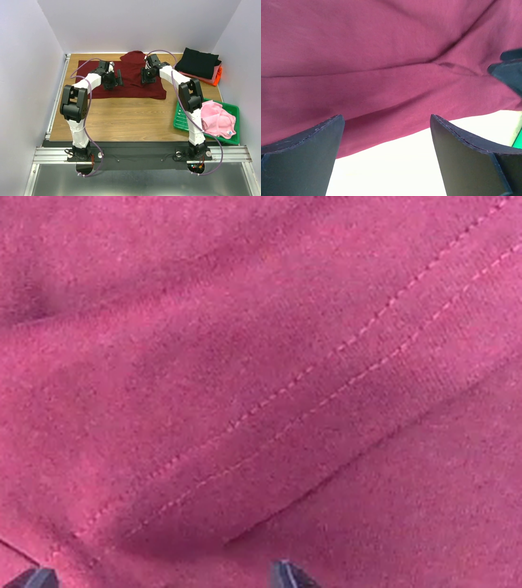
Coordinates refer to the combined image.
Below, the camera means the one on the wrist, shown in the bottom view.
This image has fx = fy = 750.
Question: What is the distance between the maroon cloth at pixel (x=241, y=254) and the point at (x=343, y=350), measured point to point?
Answer: 27 mm

Question: Calculate the distance from the point at (x=517, y=412) to the point at (x=441, y=382).
Answer: 15 mm

Question: Would the maroon cloth at pixel (x=241, y=254) be more than 100 mm from the camera in this shot?
Answer: yes

Question: Measure the straight-line distance from the point at (x=486, y=338) to the point at (x=93, y=221).
Answer: 82 mm

Question: How far into the scene is the point at (x=343, y=350), counting from the camera?
Answer: 150 mm

Question: From the camera, how far is the point at (x=486, y=338)?
Answer: 148 mm

Question: How far is the point at (x=93, y=221) from where the picture was taken?
Answer: 158 mm

Question: Could you estimate how far the point at (x=369, y=548) is from the camera?
Answer: 164 mm

